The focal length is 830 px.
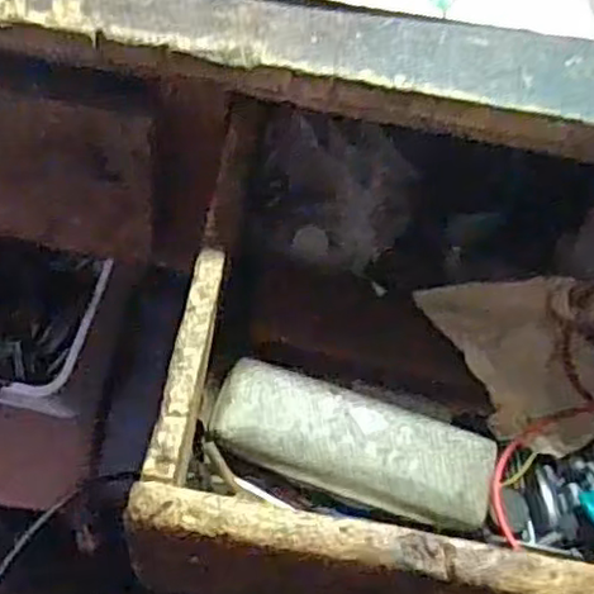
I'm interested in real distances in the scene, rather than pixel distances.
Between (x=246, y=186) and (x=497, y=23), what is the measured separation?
161mm

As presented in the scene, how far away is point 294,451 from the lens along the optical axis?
43.7cm

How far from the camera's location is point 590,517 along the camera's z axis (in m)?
0.445

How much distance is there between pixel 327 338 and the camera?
0.505 meters

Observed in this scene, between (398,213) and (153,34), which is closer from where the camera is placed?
(153,34)

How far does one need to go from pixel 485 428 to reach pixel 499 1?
0.734ft

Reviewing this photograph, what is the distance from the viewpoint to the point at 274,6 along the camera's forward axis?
40.1 cm

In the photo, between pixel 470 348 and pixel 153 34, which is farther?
pixel 470 348

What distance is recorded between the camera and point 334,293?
0.504 meters

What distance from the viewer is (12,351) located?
2.753ft

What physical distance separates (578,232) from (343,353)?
0.161 meters

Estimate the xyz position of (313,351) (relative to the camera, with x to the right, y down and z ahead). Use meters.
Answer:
(0.009, 0.034, 0.506)

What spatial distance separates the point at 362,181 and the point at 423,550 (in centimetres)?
22.3

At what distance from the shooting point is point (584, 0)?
0.433 metres

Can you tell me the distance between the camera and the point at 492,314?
50.8 cm

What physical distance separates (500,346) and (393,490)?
0.384ft

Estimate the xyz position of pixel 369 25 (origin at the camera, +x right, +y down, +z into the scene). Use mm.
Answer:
(32, -126, 403)

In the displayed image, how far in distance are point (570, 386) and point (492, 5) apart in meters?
0.220

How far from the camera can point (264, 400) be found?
444 millimetres

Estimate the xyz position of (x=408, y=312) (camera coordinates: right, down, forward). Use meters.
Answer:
(0.063, 0.010, 0.497)
